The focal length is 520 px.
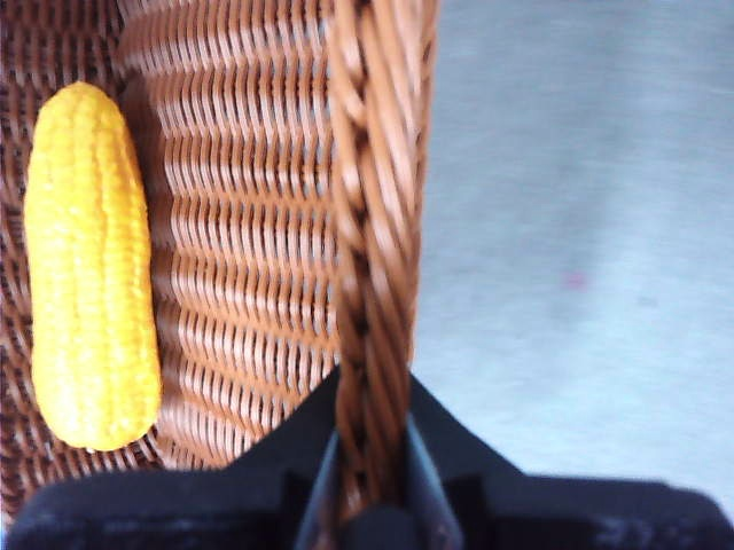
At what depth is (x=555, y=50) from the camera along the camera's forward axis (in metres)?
0.274

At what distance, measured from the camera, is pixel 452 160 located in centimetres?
28.8

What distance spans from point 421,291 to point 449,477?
0.228m

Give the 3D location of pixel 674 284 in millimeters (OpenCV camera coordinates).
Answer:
(158, 6, 275)

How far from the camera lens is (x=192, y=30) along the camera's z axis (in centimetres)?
18.9

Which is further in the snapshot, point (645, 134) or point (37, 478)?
point (645, 134)

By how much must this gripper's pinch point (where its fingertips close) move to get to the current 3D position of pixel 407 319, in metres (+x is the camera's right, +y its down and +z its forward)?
(0.006, -0.018, -0.040)

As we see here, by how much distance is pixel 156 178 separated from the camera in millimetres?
212

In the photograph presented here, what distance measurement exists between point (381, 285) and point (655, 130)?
0.791 ft

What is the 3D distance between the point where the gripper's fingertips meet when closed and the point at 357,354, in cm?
4.0

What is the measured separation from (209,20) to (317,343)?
0.121 m

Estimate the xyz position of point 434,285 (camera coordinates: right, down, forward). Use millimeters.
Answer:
(33, 7, 297)

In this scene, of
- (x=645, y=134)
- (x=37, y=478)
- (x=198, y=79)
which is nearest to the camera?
(x=198, y=79)

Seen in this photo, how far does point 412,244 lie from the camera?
3.62 inches

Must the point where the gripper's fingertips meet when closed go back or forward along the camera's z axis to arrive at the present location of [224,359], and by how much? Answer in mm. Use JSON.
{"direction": "forward", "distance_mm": 62}

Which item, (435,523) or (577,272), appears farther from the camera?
(577,272)

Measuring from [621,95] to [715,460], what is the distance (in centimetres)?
20.2

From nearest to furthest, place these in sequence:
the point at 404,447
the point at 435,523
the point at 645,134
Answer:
the point at 435,523 < the point at 404,447 < the point at 645,134

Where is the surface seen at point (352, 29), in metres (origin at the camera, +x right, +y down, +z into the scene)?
(-0.004, -0.040, 0.085)

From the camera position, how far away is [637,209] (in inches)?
10.82

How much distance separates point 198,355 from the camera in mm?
204

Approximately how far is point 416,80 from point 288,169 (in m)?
0.093

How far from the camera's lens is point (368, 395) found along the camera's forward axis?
96 millimetres

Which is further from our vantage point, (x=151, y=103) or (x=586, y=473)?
(x=586, y=473)

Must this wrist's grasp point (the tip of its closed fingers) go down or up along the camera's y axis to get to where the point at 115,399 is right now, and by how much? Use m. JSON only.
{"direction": "down", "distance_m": 0.023}

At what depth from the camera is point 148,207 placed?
21.6 cm

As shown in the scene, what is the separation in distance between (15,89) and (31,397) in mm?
131
